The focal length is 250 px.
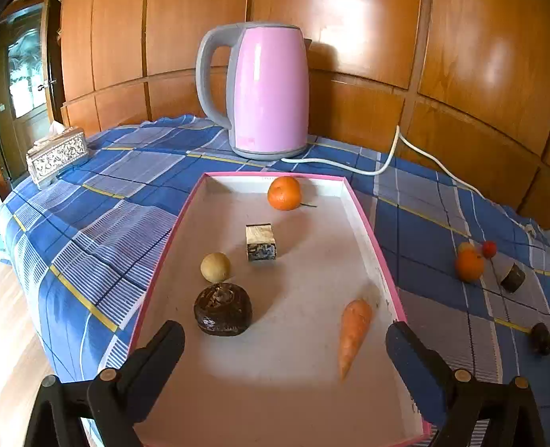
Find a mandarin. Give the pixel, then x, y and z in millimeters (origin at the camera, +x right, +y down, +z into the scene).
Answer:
(283, 193), at (9, -33, 266)

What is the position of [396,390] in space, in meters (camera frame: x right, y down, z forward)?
(0.085, 0.114, 0.125)

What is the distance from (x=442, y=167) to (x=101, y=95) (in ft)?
3.800

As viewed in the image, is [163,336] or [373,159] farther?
[373,159]

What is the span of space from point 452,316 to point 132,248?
1.104 ft

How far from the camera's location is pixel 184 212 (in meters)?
0.239

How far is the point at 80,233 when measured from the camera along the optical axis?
0.817 feet

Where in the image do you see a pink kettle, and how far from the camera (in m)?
(268, 89), 0.334 m

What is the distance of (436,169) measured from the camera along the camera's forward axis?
0.434 m

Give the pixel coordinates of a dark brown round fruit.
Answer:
(223, 309)

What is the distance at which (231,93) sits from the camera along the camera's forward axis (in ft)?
1.159

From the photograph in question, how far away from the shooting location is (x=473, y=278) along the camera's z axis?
0.668 feet

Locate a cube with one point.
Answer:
[260, 241]

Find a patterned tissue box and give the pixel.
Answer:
[57, 154]

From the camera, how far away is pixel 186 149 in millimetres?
451

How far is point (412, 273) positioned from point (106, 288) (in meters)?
0.306

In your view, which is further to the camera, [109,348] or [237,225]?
[237,225]

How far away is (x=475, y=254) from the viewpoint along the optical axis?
208 mm

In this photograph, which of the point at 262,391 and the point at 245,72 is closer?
the point at 262,391

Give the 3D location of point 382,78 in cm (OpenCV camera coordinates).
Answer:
(21.6, -30.7, 40.7)

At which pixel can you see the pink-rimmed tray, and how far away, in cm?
(370, 243), 21.1 cm

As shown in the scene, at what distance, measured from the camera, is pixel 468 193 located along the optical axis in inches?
14.42

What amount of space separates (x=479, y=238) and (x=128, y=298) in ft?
1.538
